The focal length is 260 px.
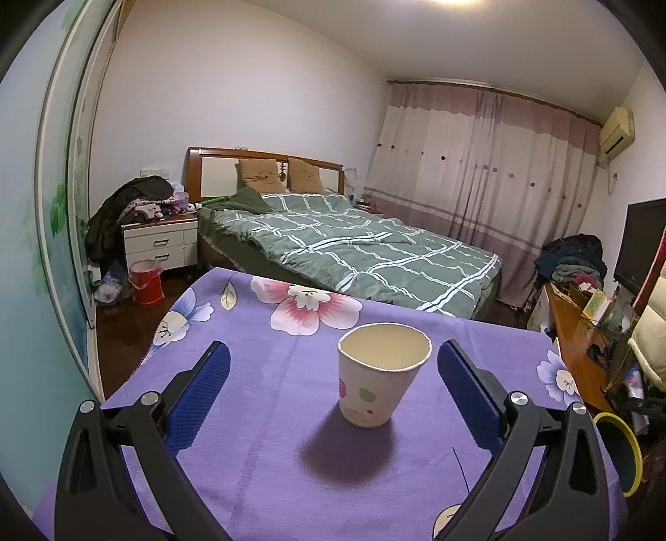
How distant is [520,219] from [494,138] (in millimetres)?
1001

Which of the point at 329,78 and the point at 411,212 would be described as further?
the point at 411,212

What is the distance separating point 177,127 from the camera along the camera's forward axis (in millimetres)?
1566

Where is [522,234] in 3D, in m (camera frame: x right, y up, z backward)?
(2.166, 0.444, -2.266)

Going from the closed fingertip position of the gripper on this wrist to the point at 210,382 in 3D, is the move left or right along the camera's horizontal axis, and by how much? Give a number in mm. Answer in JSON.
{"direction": "left", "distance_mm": 47}

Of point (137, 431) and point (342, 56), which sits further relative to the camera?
point (342, 56)

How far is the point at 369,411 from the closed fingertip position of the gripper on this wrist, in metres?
0.105

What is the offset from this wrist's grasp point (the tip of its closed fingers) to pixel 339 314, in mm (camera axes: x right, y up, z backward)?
(12, -22, -228)

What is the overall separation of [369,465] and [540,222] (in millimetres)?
3096

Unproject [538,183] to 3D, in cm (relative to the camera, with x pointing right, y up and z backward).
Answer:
(233.0, 101.6, -202.9)

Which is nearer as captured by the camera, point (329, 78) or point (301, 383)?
point (301, 383)

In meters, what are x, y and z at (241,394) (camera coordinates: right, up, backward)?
(-0.085, -0.115, -0.214)

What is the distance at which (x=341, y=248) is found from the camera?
1250mm

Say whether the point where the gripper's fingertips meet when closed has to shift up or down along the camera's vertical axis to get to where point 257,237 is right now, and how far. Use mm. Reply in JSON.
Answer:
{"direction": "up", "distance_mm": 216}

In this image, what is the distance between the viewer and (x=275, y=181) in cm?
223.7

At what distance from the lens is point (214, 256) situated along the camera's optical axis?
157.1 centimetres

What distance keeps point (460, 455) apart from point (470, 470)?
21 mm

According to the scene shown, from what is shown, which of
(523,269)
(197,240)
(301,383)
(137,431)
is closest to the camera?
(137,431)

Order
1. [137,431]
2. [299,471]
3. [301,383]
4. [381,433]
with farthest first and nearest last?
[301,383] > [381,433] > [299,471] > [137,431]

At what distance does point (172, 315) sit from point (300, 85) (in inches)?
109.77

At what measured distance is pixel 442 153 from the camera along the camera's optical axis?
2.751 meters

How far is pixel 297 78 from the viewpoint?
2111 millimetres

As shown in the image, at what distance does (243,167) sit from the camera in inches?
79.45

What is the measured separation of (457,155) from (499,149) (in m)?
0.562

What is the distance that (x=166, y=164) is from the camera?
1.639m

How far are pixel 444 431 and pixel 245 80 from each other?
2.661 m

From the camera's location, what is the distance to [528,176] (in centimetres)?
208.7
